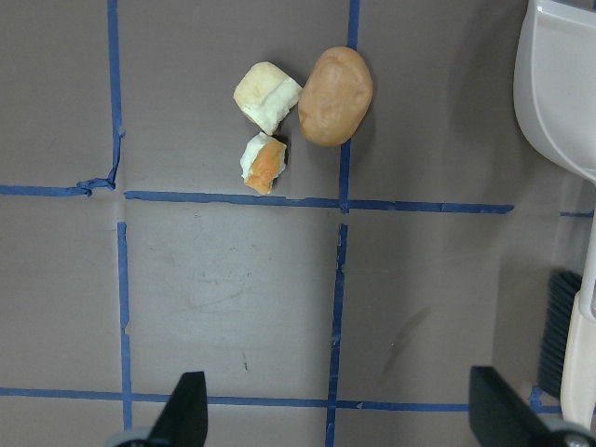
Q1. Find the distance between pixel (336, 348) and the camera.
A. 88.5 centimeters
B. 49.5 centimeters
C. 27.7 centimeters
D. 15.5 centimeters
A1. B.

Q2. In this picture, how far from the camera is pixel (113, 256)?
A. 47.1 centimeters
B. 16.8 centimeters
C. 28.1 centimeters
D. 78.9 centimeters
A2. A.

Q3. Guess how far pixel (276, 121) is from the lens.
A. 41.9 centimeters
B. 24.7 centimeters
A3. A.

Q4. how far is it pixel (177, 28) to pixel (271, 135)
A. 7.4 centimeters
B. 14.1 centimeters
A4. B.

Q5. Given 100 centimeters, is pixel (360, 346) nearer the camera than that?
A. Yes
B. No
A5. A.

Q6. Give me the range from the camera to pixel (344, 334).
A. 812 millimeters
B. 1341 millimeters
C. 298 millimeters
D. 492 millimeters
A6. D.

